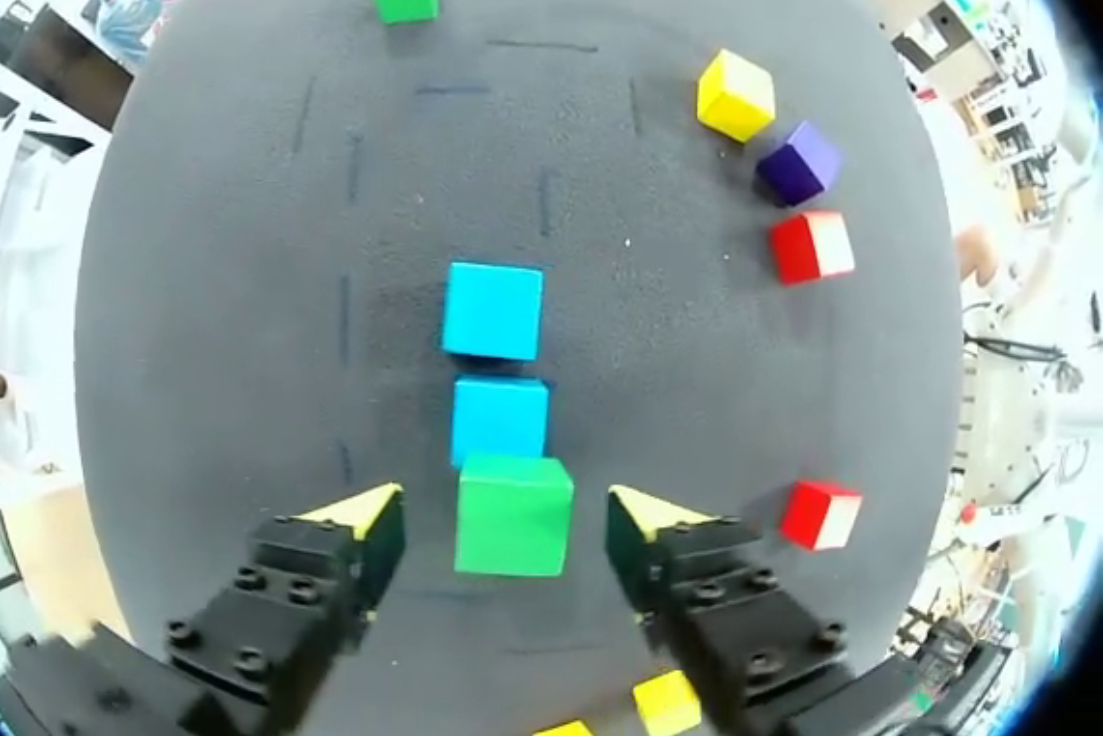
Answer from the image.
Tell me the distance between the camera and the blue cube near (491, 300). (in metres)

0.133 metres.

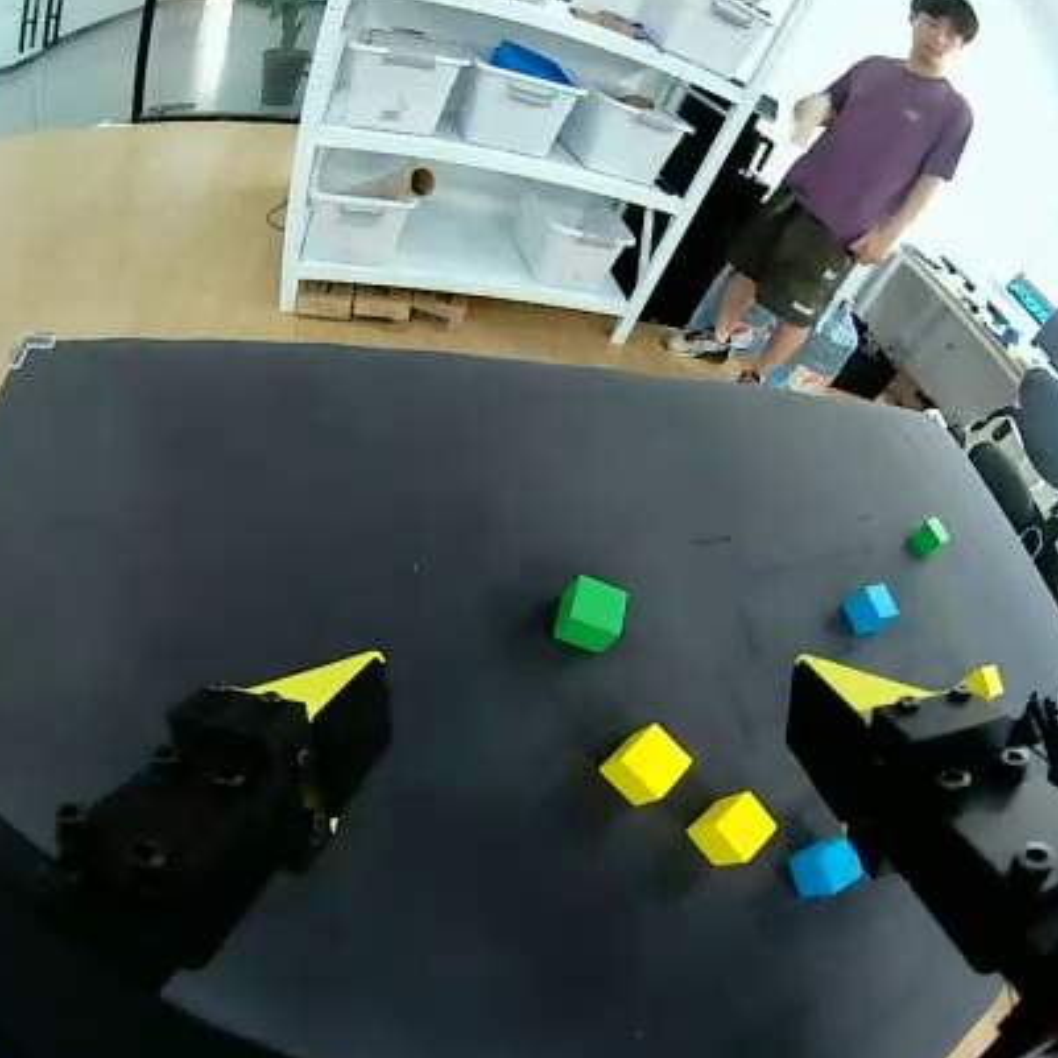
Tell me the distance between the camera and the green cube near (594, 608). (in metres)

0.297 metres.

